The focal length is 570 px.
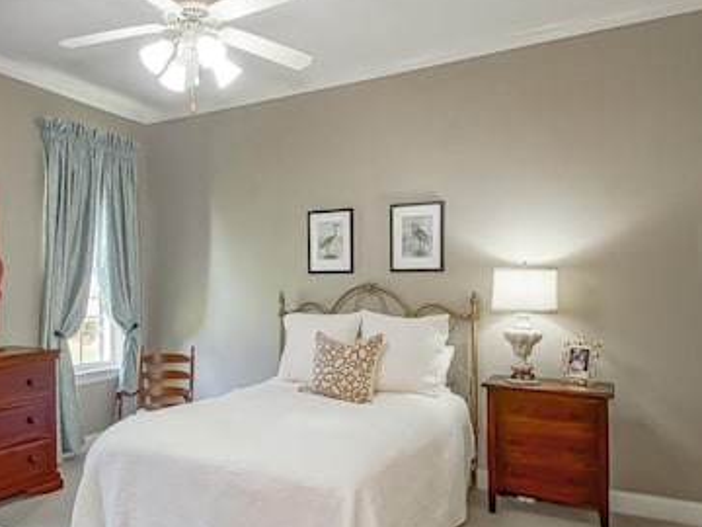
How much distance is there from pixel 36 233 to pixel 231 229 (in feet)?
5.07

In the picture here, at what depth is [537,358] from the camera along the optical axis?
3.79 metres

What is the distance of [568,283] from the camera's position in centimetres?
374

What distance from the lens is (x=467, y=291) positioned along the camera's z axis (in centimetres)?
400

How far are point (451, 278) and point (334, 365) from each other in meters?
1.12

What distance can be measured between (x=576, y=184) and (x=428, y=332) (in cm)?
127

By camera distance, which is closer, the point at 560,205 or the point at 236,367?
the point at 560,205

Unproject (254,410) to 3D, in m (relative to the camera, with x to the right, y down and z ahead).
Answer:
(-0.52, 0.78, 2.94)

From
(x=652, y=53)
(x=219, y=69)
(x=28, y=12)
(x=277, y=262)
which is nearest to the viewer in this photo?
(x=219, y=69)

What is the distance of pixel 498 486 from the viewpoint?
348 centimetres

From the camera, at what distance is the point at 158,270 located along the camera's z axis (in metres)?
5.04

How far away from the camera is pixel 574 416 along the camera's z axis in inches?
131

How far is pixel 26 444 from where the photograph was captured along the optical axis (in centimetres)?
332

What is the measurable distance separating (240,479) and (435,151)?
270 cm

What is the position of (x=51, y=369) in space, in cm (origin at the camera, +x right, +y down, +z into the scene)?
(-201, 71, 354)

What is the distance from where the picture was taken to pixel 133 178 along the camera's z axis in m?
4.85

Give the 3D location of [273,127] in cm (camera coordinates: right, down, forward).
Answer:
(-65, -110, 462)

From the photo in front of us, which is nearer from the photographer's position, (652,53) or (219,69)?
(219,69)

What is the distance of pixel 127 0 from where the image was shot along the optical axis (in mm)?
3010

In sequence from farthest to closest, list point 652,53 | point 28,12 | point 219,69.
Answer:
point 652,53, point 28,12, point 219,69

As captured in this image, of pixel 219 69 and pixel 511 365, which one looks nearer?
pixel 219 69

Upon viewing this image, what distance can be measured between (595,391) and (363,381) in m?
1.24

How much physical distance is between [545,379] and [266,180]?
98.8 inches
